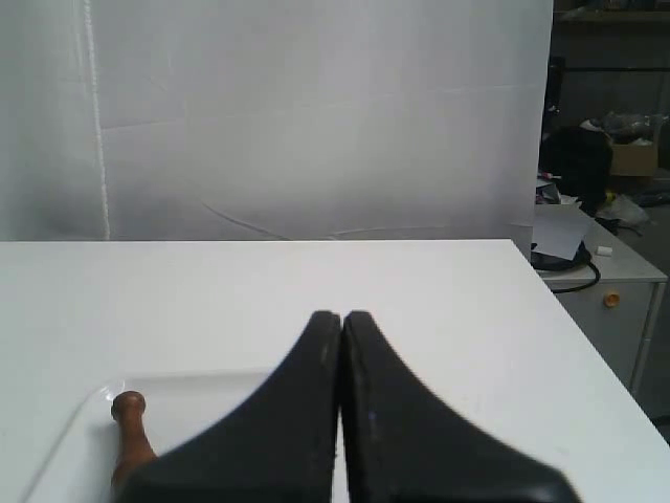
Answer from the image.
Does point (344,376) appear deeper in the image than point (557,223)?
No
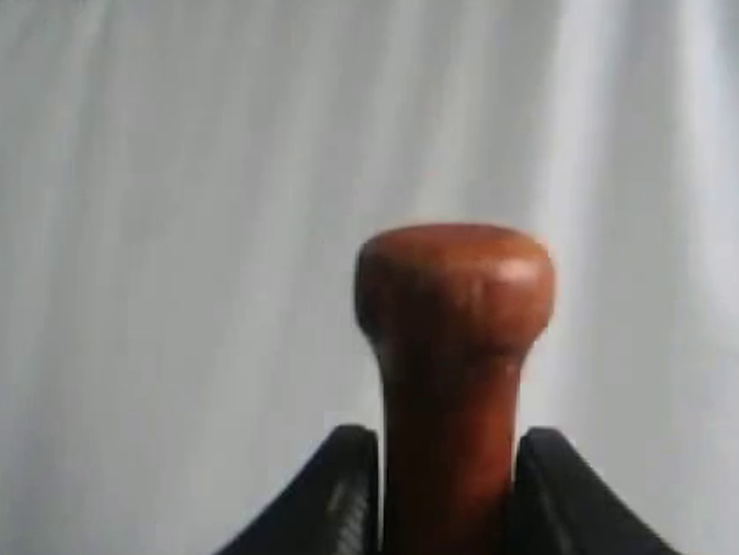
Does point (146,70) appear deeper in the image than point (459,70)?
Yes
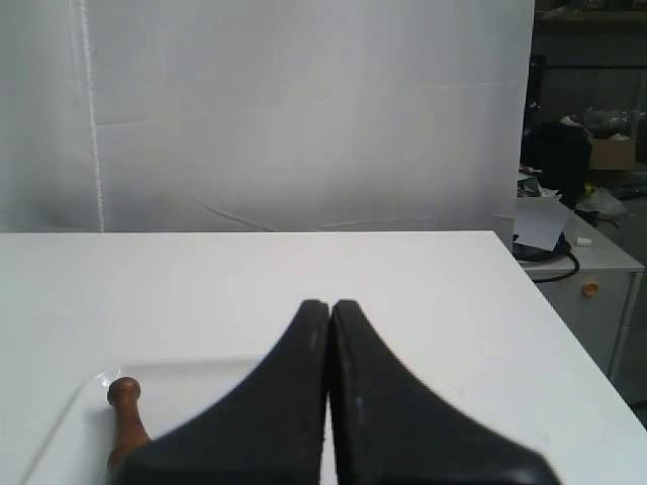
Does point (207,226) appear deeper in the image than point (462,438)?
Yes
